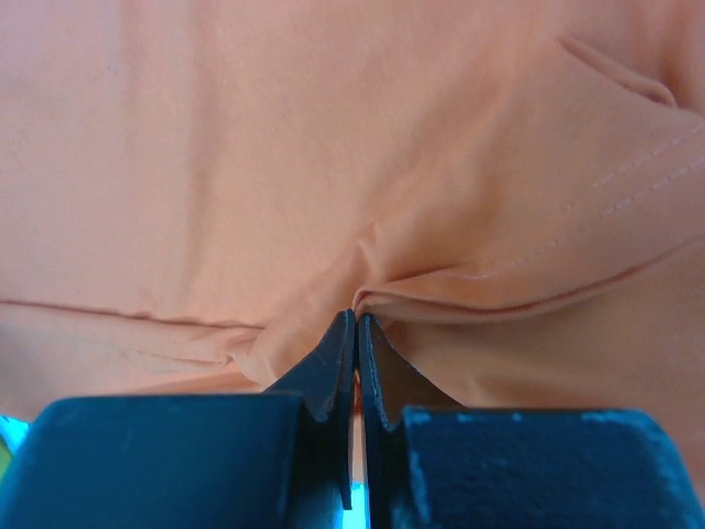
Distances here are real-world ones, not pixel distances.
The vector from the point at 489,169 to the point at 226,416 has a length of 10.6 cm.
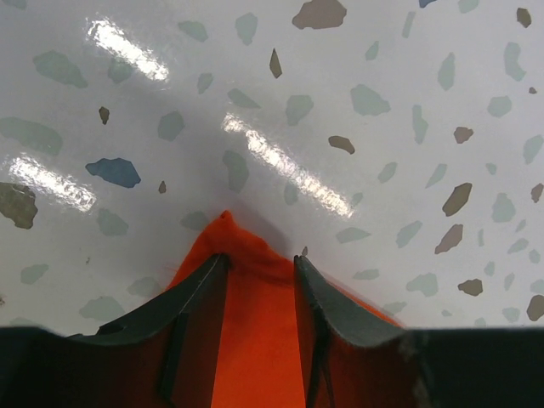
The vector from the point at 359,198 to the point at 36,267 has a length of 14.5 cm.
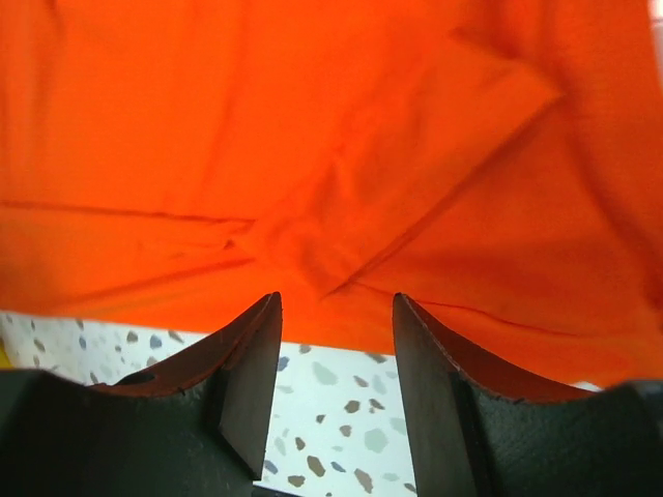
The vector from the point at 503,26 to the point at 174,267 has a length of 26.0 cm.
